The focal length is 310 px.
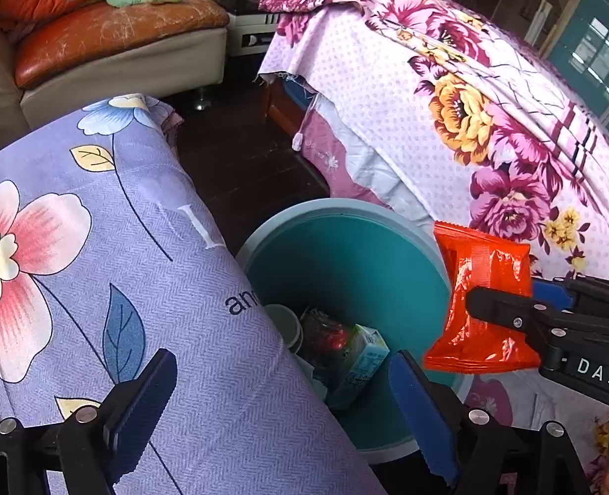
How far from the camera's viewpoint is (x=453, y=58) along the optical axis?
312 mm

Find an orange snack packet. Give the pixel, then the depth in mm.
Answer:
[482, 270], 167 mm

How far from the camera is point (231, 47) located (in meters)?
1.018

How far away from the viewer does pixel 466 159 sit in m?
0.345

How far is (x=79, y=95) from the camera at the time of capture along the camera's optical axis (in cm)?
58.6

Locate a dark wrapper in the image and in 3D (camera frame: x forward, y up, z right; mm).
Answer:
[327,334], at (401, -117, 32)

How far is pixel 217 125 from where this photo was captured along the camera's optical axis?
0.975 meters

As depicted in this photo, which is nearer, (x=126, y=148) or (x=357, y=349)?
(x=126, y=148)

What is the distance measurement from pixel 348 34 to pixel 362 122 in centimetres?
15.1

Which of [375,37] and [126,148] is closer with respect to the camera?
[126,148]

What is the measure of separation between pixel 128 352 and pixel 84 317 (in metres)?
0.036

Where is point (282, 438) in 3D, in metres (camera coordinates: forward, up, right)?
(0.129, -0.095, -0.009)

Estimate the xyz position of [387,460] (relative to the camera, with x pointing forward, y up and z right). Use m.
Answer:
(0.178, -0.154, 0.065)

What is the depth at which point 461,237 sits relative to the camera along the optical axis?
0.596 feet

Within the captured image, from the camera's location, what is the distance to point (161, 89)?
30.45 inches

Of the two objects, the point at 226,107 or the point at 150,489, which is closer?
the point at 150,489

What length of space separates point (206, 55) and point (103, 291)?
35.50 inches

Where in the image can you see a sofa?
[67, 42]

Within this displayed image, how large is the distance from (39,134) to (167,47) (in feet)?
2.169

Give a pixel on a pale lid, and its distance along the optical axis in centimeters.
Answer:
[284, 321], 36.3 centimeters

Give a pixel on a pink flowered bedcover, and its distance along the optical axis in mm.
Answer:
(487, 101), 301 mm

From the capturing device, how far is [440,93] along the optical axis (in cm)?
33.7

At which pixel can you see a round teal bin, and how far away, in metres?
(339, 210), 0.294 metres
